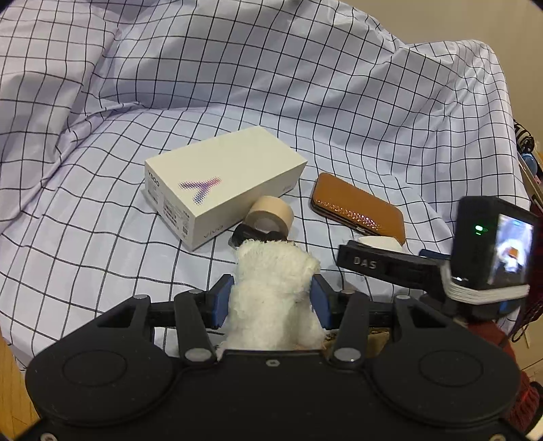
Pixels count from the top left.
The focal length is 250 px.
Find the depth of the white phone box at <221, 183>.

around 24.1 cm

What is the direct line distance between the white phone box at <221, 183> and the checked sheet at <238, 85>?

around 27.5 cm

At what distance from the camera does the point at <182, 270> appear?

around 22.3 cm

